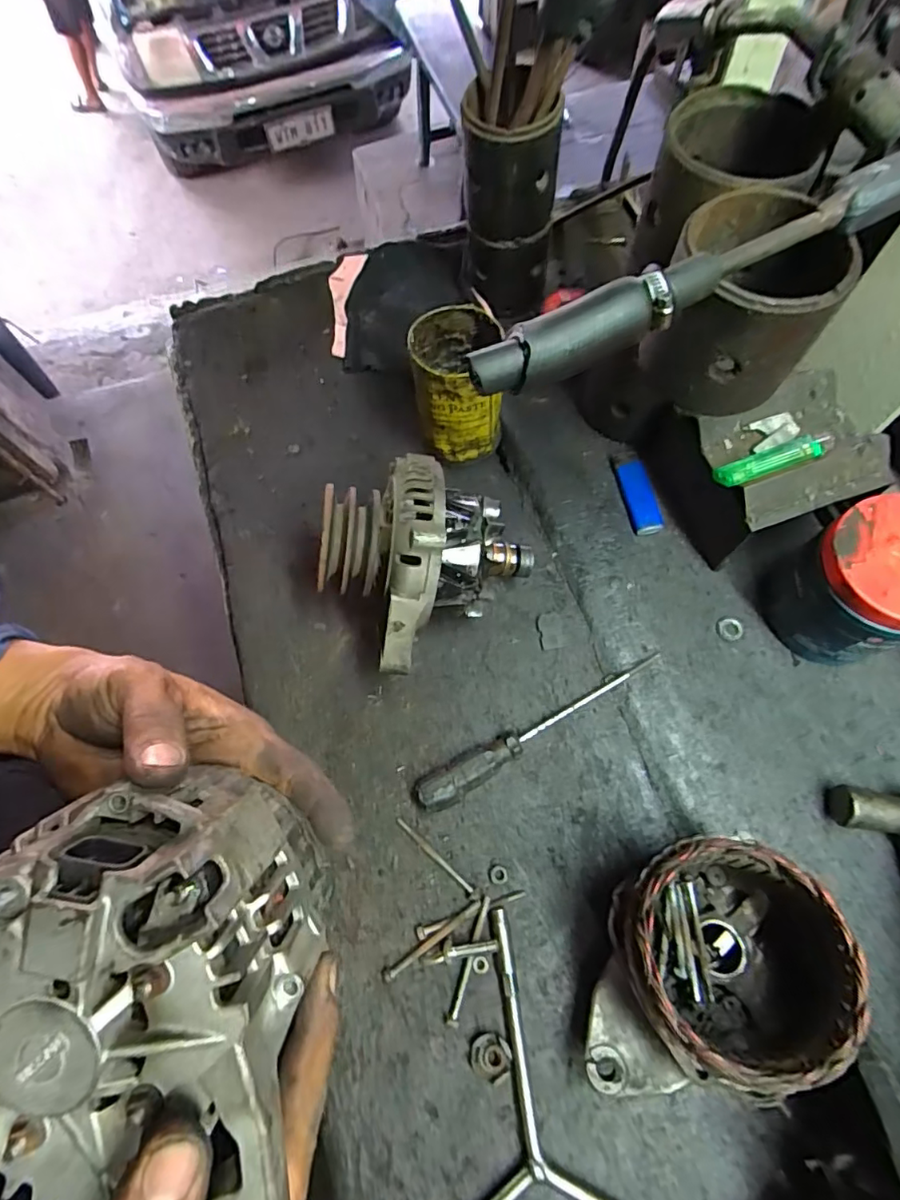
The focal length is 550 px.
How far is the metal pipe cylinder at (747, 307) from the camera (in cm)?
31.3
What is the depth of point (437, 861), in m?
0.387
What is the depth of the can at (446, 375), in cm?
47.9
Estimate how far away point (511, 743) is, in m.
0.400
